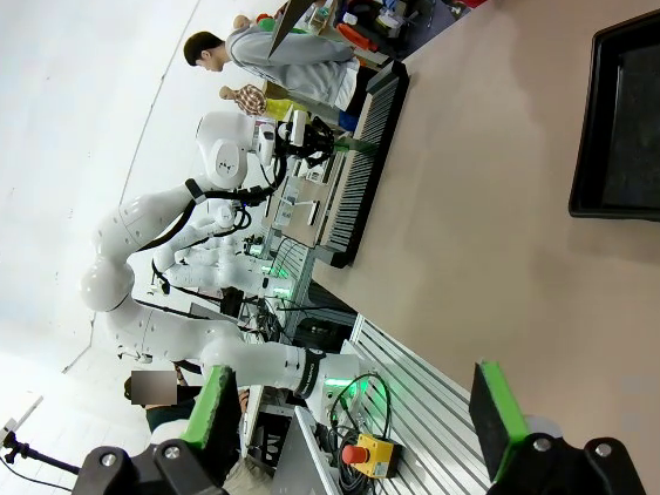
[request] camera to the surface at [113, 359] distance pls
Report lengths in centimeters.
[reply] Its depth is about 474.9 centimeters.
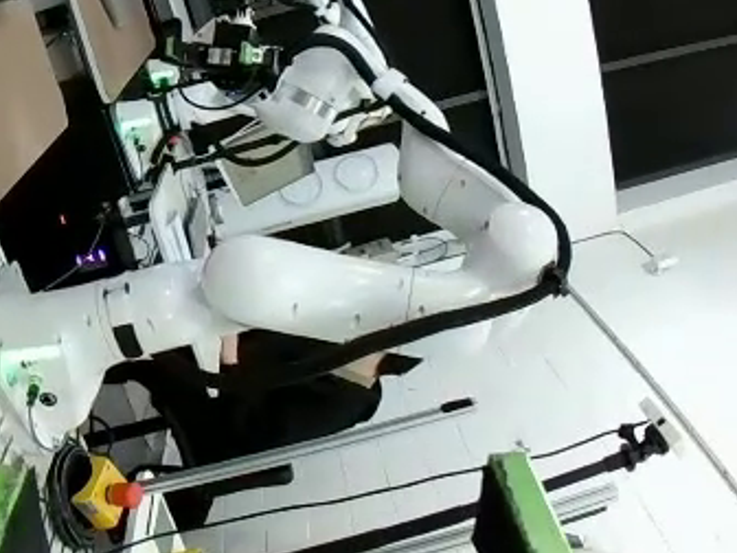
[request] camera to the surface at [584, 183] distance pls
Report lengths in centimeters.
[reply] Its depth is about 509.1 centimeters.
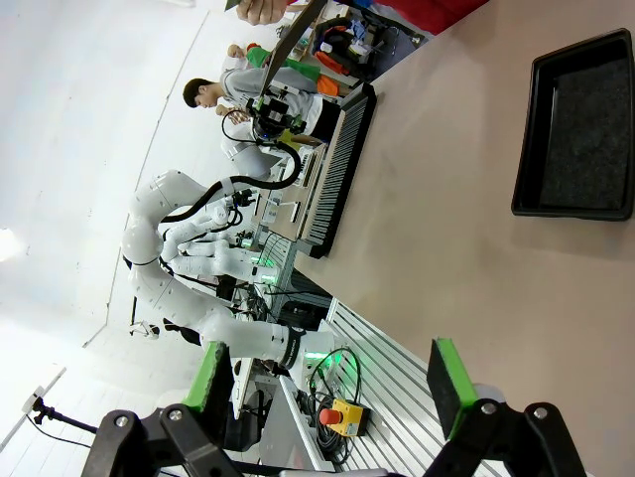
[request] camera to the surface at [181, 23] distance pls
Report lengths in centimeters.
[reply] Its depth is about 413.9 centimeters.
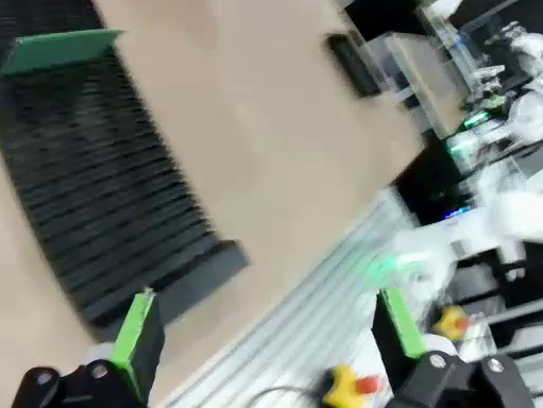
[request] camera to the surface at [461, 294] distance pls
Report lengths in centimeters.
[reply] Its depth is about 260.0 centimeters.
